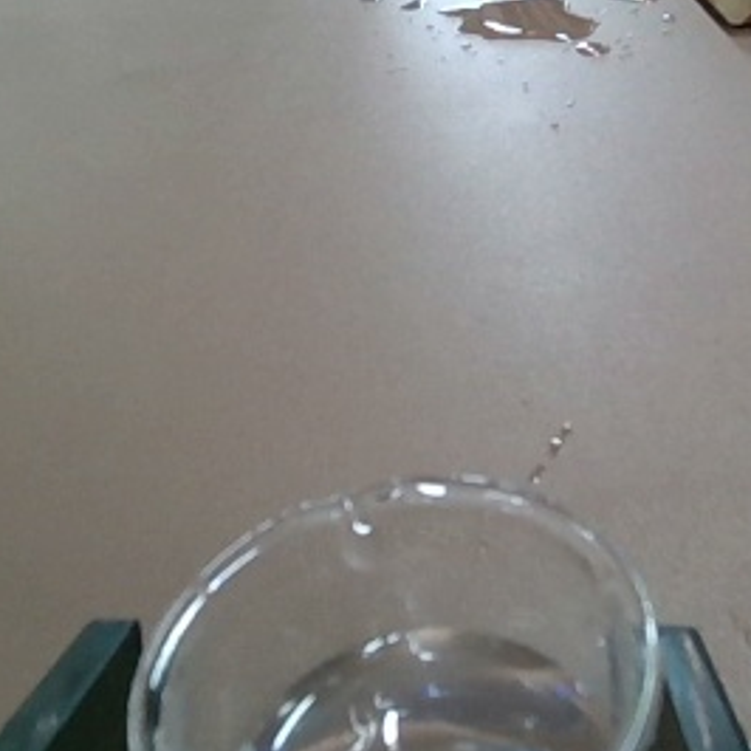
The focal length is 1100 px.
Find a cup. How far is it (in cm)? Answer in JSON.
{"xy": [393, 707], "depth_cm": 15.7}
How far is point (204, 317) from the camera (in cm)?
26.7
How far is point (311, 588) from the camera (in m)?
0.162
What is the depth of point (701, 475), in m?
0.202
